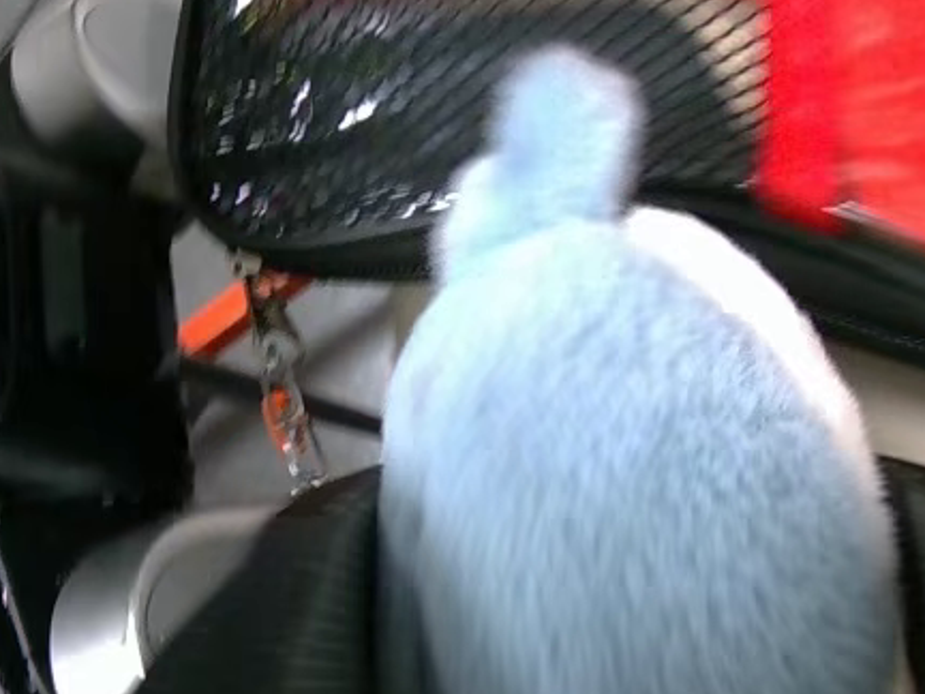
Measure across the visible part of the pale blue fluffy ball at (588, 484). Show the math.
Actual size ≈ 5.2 cm
Opposite edges: (381, 469), (887, 508)
Size in the image = √((887 - 381)² + (508 - 469)²) = 508 px
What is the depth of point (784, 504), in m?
0.08
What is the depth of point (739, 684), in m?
0.07
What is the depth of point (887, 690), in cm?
8.0
